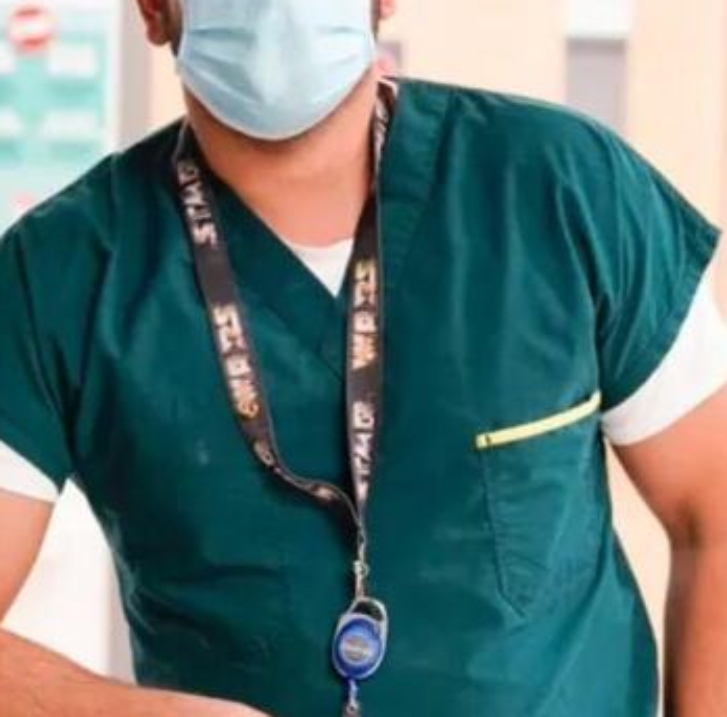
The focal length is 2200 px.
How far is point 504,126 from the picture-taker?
4.56 ft

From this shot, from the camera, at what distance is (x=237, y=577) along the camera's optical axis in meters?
1.28

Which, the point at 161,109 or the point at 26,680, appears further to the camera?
the point at 161,109

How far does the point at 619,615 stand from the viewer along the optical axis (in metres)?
1.37

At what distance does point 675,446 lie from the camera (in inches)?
53.9

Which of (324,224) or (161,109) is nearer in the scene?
(324,224)

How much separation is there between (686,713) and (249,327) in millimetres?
382

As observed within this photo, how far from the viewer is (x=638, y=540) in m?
3.60

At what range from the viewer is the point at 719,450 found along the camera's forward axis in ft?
4.51

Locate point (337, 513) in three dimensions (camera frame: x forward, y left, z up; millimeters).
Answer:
(1272, 15, -89)

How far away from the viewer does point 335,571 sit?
127 centimetres

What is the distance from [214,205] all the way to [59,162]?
6.97ft

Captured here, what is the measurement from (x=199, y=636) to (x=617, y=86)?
2435mm

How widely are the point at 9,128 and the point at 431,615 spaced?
227cm

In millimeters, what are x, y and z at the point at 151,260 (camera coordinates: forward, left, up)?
(1327, 128, 59)

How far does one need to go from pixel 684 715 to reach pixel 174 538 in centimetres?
36

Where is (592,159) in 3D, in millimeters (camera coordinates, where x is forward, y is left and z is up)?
(1380, -143, 124)

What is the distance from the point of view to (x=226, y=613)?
1.28 metres

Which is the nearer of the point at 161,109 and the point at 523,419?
the point at 523,419

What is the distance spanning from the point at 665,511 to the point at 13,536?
0.42 meters

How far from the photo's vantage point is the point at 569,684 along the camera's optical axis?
51.5 inches
